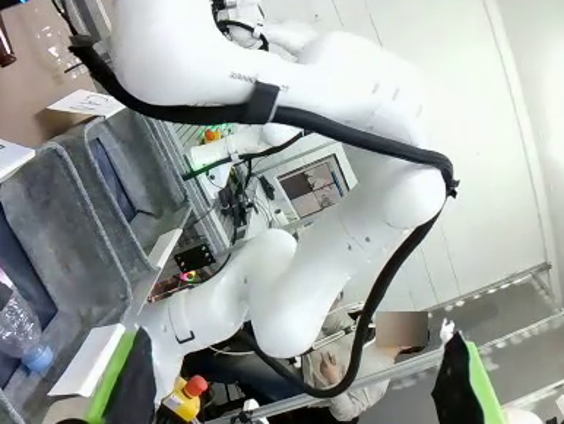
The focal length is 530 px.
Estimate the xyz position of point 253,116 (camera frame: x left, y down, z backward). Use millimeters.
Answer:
(24, -82, -446)

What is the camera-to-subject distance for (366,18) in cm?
262.9

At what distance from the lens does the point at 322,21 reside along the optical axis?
263.1 cm

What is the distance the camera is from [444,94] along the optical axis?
2.76 metres

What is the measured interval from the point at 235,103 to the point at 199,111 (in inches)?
1.34

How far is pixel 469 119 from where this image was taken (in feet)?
9.18

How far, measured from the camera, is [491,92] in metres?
2.74

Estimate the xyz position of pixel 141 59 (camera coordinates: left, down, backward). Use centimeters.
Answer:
(11.5, -12.6, -41.1)

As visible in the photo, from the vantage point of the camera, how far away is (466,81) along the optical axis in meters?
2.72

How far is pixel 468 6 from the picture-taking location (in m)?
2.59

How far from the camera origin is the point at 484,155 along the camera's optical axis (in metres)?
2.86

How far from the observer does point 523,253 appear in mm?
3092

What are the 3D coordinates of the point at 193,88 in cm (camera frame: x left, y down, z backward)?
(7.2, -10.2, -42.4)
